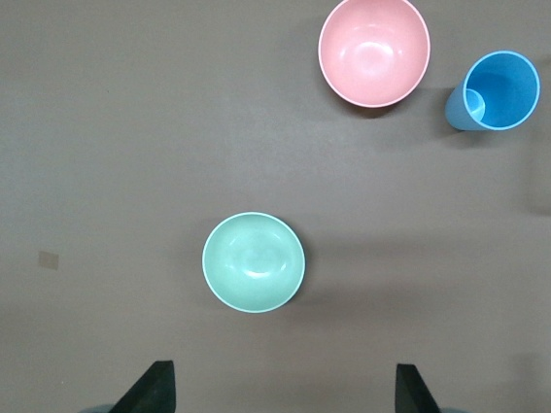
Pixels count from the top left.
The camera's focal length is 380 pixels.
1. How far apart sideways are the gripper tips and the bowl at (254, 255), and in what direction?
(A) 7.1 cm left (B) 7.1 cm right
(A)
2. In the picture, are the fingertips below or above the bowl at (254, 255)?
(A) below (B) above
(A)
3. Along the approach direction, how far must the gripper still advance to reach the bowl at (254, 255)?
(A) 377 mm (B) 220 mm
(A)
